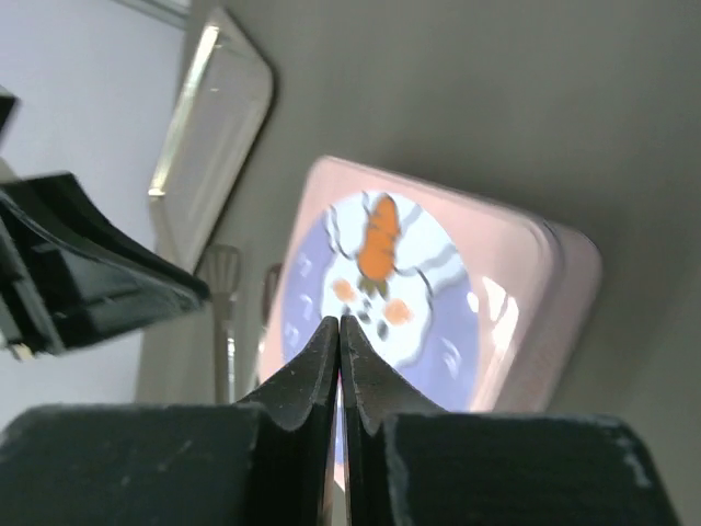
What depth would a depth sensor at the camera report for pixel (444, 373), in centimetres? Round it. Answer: 20 centimeters, roughly.
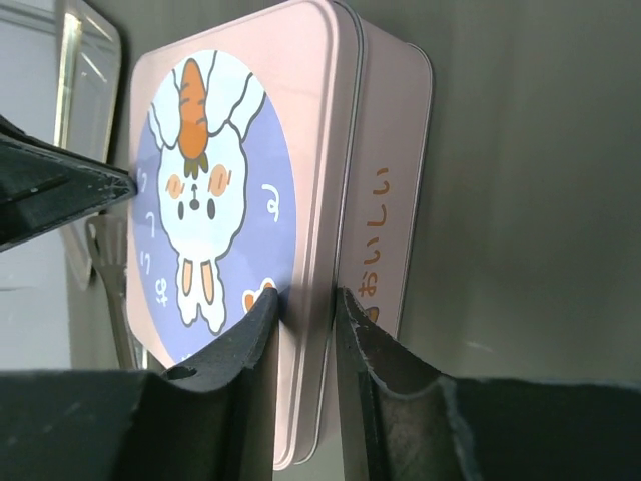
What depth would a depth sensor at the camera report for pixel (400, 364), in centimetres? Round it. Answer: 8 centimeters, roughly.
